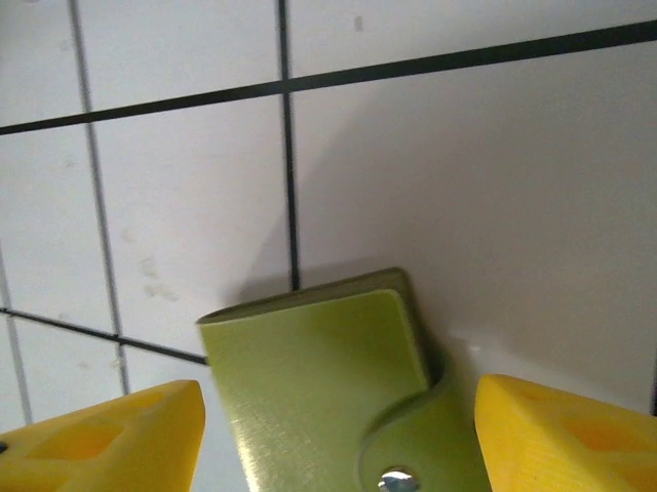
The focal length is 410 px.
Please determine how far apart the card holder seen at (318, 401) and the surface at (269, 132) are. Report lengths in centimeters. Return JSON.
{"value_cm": 8.3}
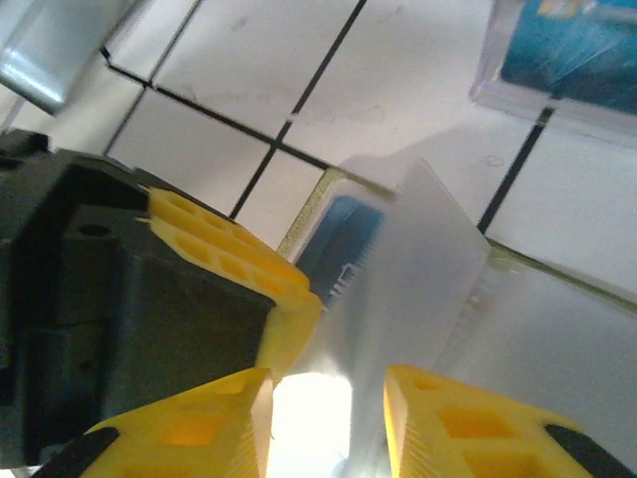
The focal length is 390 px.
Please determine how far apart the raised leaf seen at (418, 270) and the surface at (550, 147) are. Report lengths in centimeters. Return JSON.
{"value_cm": 6.8}
